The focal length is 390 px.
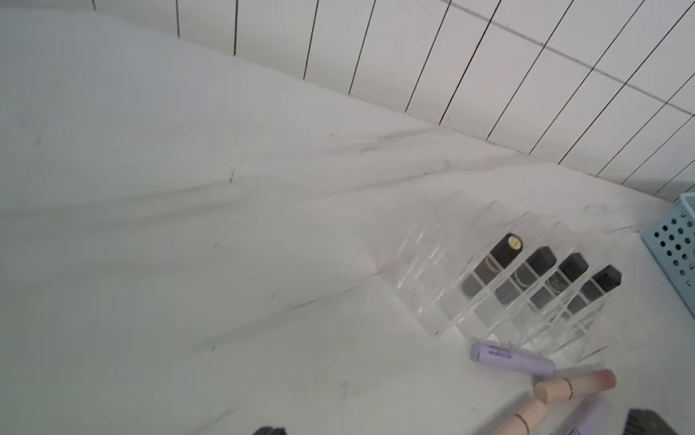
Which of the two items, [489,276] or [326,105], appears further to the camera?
[326,105]

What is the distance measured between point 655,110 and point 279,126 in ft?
1.636

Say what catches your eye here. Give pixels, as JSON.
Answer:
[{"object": "clear organizer", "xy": [466, 253]}]

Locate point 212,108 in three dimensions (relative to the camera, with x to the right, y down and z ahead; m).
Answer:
(-0.125, -0.100, 0.421)

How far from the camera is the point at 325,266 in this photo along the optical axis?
1.141 feet

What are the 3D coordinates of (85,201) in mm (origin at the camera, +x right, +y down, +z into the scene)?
(-184, -11, 334)

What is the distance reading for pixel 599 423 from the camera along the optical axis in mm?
313

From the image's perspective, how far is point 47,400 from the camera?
0.263 metres

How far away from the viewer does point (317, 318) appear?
12.68 inches

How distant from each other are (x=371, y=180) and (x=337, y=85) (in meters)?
0.135

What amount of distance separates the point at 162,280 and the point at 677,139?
66.7cm

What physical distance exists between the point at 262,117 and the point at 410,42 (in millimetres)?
180

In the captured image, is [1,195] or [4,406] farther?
[1,195]

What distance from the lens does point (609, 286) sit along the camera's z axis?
1.071ft

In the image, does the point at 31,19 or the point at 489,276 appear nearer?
the point at 489,276

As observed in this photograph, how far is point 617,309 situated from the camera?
405 mm

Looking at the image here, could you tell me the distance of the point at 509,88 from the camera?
0.470 meters

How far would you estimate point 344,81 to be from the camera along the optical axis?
48.1cm
